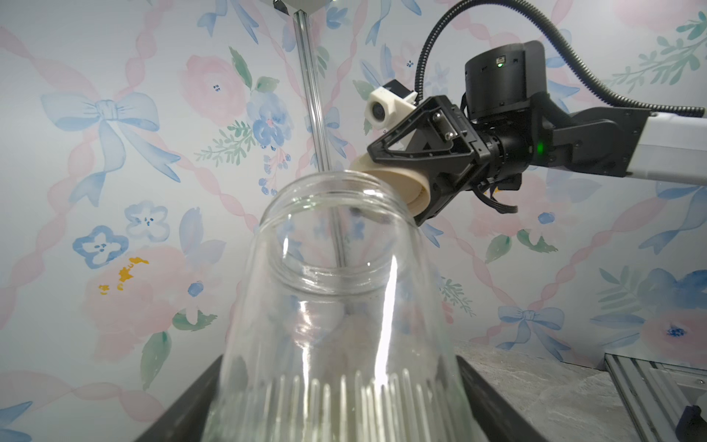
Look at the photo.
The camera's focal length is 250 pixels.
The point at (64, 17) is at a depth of 36.3 cm.
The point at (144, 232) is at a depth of 44.1 cm.
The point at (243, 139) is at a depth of 59.9 cm.
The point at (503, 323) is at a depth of 68.7 cm.
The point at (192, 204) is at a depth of 50.9 cm.
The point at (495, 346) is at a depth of 71.6 cm.
